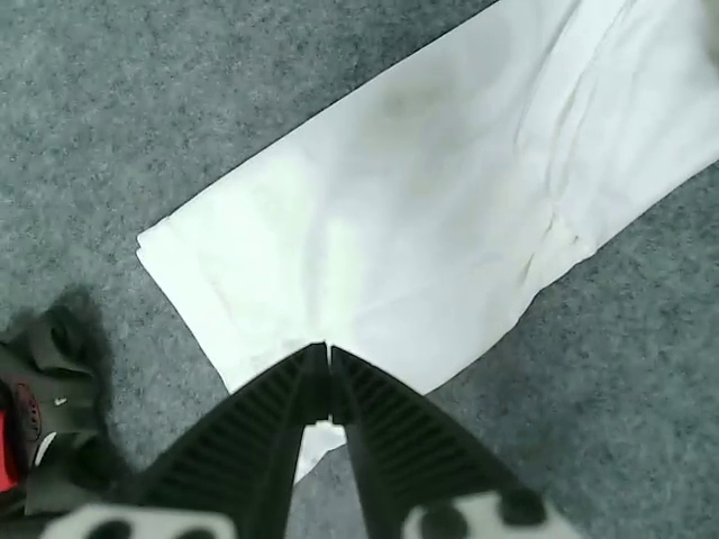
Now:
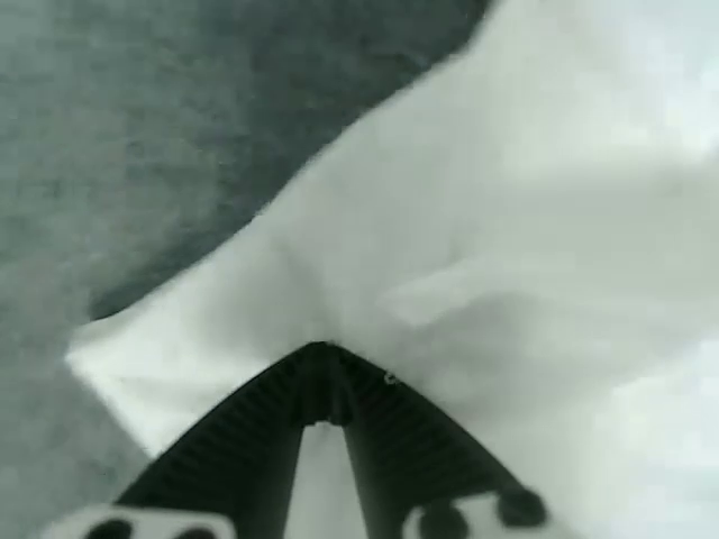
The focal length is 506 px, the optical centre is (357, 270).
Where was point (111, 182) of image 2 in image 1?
[330, 44]
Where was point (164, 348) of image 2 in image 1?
[340, 138]
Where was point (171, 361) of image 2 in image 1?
[342, 145]
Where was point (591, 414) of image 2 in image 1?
[581, 190]
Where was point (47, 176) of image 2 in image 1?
[299, 40]
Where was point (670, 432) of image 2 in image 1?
[631, 203]
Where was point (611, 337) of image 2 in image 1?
[590, 140]
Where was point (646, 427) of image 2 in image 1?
[615, 199]
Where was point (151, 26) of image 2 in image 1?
out of view
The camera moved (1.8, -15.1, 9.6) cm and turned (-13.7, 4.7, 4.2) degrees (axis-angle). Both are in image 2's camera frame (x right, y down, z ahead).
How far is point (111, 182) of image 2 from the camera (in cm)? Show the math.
Same point in image 1: (330, 44)
Lens distortion: small
Without the rotation = (330, 44) rotated by (13.7, -4.7, -4.2) degrees = (256, -120)
Parallax in y = -120 - 182 = -302 px
Pixels from centre = -120 - 270 = -390 px
Depth = (focal length * move down - pixels from centre * move ahead) / parallax = (506 * (-15.1) - (-390) * 9.6) / (-302) = (-7640.6 - (-3744)) / (-302) = -3896.6 / (-302) = 12.9 cm
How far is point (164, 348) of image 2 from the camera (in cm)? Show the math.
Same point in image 1: (340, 138)
Lens distortion: small
Without the rotation = (340, 138) rotated by (13.7, -4.7, -4.2) degrees = (279, -1)
Parallax in y = -1 - 348 = -349 px
Pixels from centre = -1 - 270 = -271 px
Depth = (focal length * move down - pixels from centre * move ahead) / parallax = (506 * (-15.1) - (-271) * 9.6) / (-349) = (-7640.6 - (-2601.6)) / (-349) = -5039 / (-349) = 14.4 cm
